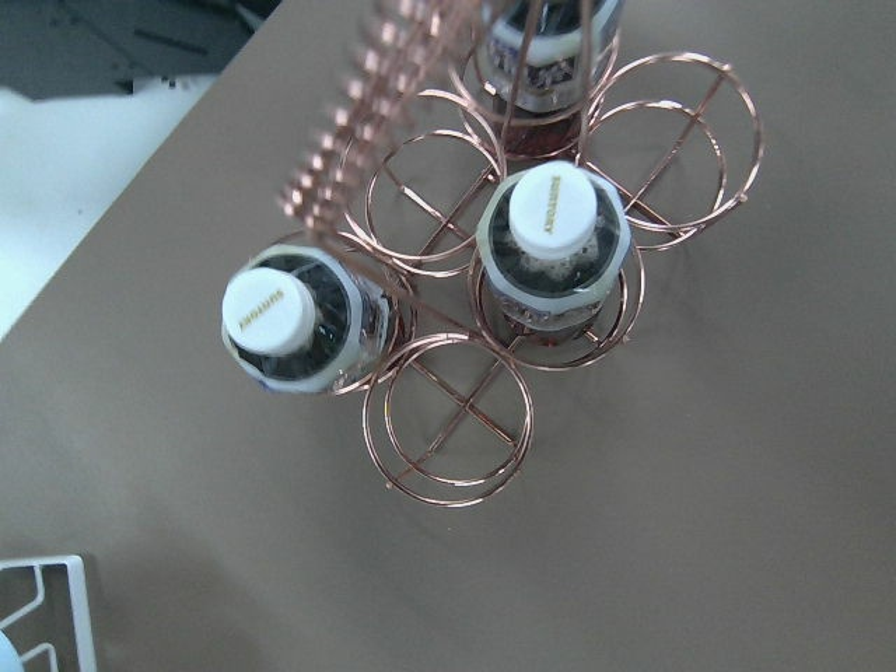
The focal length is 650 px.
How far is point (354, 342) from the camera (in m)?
0.298
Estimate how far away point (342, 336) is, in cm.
29.1
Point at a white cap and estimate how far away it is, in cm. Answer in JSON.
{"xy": [555, 199], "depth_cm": 23.5}
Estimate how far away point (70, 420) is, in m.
0.458
